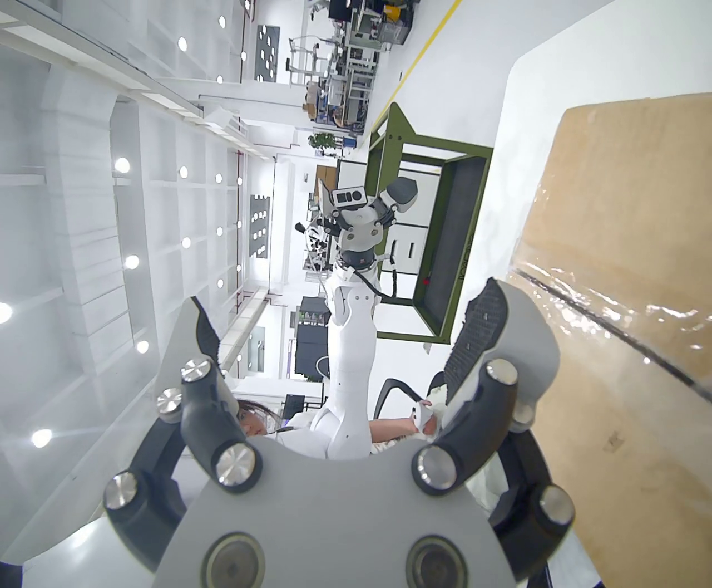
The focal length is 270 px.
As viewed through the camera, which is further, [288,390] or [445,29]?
[288,390]

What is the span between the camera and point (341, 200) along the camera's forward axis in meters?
0.442

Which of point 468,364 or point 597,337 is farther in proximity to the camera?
point 597,337

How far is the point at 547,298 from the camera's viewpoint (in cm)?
18.0

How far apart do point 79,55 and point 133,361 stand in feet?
14.473

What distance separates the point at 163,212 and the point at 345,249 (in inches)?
207.12

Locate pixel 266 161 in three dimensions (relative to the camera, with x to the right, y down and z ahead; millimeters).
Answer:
(-1901, -2833, 6114)

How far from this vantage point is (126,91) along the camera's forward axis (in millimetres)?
3510

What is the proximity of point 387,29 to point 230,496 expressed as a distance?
4.533 meters

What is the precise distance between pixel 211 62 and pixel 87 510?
771.2 cm

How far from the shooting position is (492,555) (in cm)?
4.1

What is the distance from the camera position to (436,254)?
1.106m

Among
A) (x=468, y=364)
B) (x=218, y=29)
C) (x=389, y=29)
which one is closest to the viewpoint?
(x=468, y=364)

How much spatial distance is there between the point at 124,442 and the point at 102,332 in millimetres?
1943

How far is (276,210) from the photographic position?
240.56 inches

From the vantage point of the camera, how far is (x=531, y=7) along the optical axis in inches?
47.67

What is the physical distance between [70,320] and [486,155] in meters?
5.373

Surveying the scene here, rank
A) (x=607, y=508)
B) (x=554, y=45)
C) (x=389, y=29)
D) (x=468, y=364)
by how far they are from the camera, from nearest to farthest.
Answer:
(x=468, y=364) → (x=607, y=508) → (x=554, y=45) → (x=389, y=29)

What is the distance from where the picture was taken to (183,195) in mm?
4857

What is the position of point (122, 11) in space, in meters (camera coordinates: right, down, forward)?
(-2.964, -3.574, 3.019)

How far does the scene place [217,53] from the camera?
16.001ft

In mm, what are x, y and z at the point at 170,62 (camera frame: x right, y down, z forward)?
(-2842, -3553, 3967)

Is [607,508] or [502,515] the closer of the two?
[502,515]
